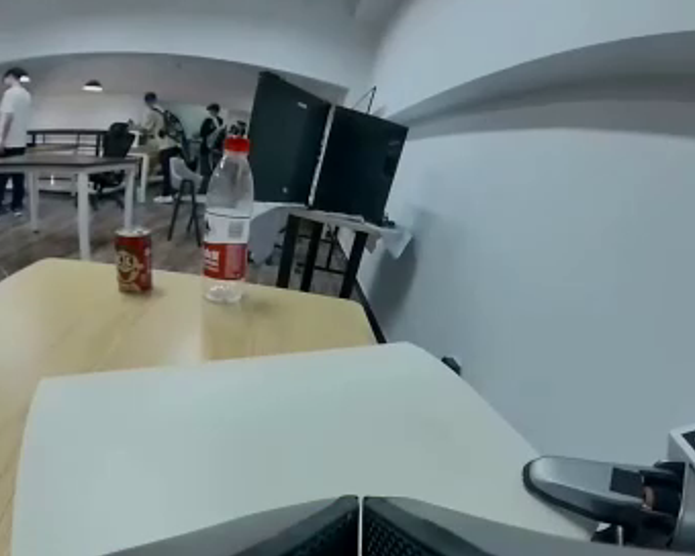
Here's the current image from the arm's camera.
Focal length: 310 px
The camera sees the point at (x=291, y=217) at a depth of 1.67 m.
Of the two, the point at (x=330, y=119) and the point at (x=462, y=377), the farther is the point at (x=330, y=119).
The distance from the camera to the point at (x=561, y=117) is 0.87 m.
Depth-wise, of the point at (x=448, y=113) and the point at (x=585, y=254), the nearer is the point at (x=585, y=254).
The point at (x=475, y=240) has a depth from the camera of 1.22 m.
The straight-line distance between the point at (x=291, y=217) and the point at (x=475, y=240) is 0.95 m.
